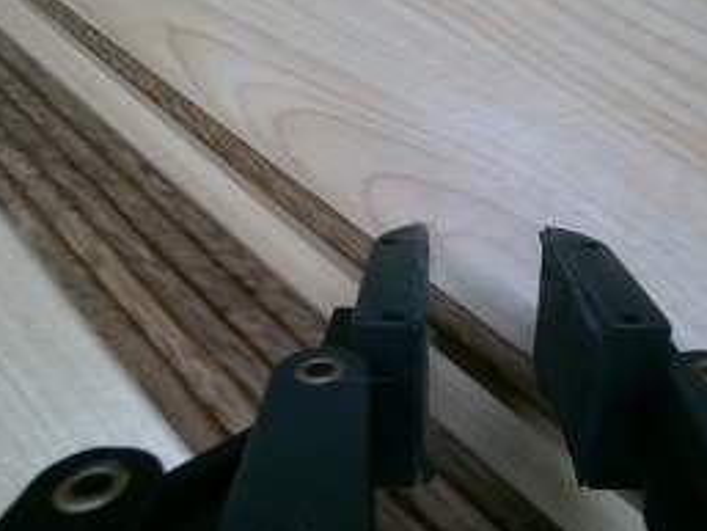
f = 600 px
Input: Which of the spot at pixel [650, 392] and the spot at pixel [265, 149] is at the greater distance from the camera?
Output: The spot at pixel [265, 149].
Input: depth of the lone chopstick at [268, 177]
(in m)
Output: About 0.138 m.
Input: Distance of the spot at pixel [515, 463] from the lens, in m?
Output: About 0.100 m.
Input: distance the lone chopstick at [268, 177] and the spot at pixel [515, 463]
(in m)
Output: About 0.081 m.
